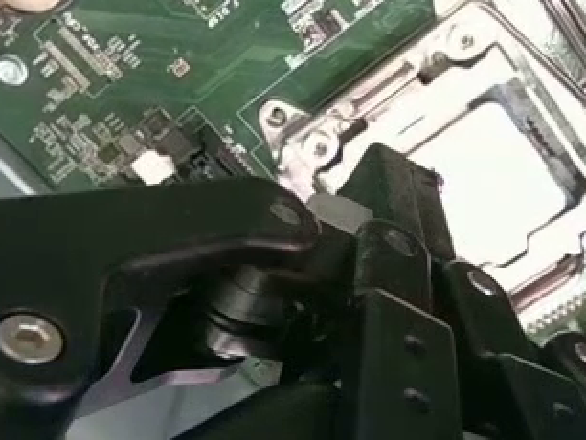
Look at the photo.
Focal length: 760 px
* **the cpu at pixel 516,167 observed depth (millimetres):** 200
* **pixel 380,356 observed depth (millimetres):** 87
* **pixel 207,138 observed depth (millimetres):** 205
